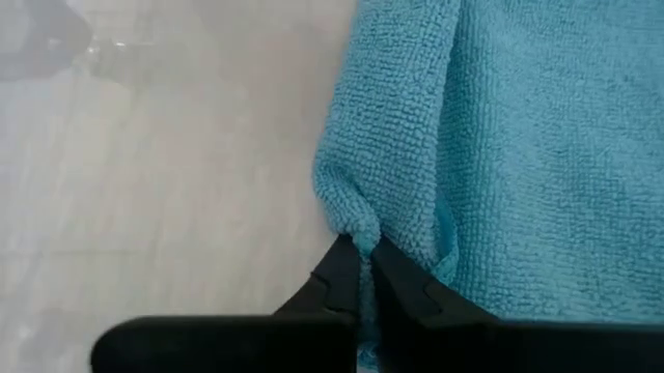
Input: What depth does the camera see the spot at (344, 49) at?
Output: 14.3 cm
Input: Based on this photo, what's the distance between the spot at (344, 49) and the spot at (33, 248)?
Output: 15.0 cm
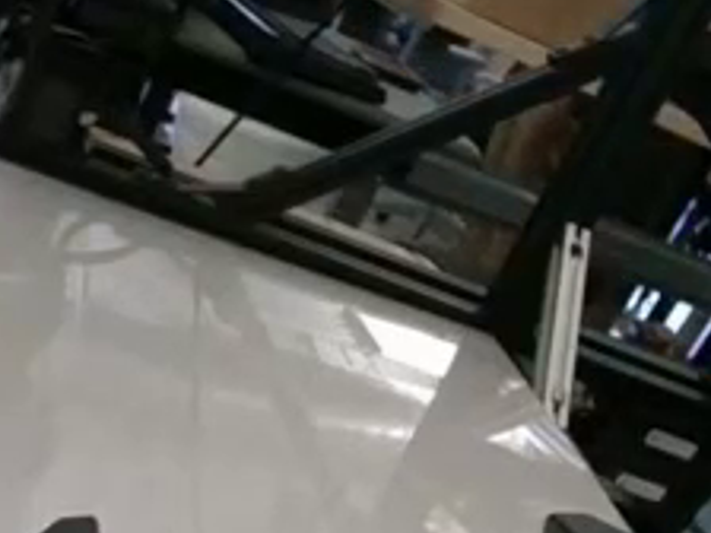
Input: What depth does the camera see the spot at (528, 344) at?
Output: 75.4 cm
Input: Based on this photo, what's the distance between the spot at (531, 375) and the spot at (119, 182)?
Output: 31.8 cm
